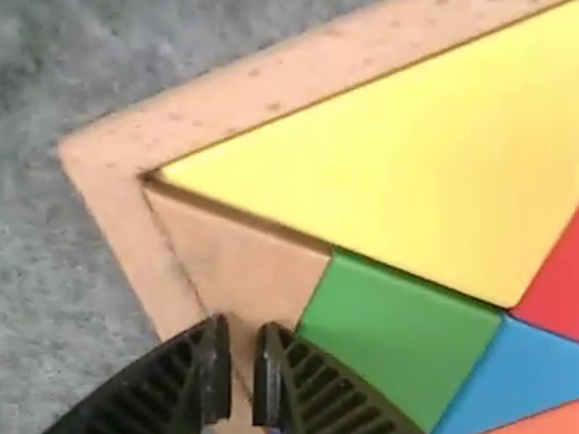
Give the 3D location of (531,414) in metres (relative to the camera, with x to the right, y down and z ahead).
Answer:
(0.051, 0.041, 0.142)

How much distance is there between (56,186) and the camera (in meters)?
0.123

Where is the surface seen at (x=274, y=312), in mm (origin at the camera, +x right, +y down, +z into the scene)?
(-3, 19, 130)

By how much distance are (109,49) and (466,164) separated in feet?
0.214

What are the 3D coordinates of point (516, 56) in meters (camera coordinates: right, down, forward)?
(0.037, -0.026, 0.112)

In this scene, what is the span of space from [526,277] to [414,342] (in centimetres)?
2.5

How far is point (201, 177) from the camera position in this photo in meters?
0.115

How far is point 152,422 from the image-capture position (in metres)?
0.098

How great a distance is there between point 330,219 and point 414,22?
0.036 m

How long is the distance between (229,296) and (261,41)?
4.7 cm

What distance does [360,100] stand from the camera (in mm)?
113

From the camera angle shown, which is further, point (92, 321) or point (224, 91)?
point (92, 321)

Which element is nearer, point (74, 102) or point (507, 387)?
point (74, 102)

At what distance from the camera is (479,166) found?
0.391ft

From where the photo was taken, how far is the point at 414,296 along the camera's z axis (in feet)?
0.423

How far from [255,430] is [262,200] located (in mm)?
51

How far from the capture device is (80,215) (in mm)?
125

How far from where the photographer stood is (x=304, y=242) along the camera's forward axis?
123mm

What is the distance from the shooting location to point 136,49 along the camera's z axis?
0.380 ft

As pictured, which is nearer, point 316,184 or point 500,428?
point 316,184

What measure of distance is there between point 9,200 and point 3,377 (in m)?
0.039
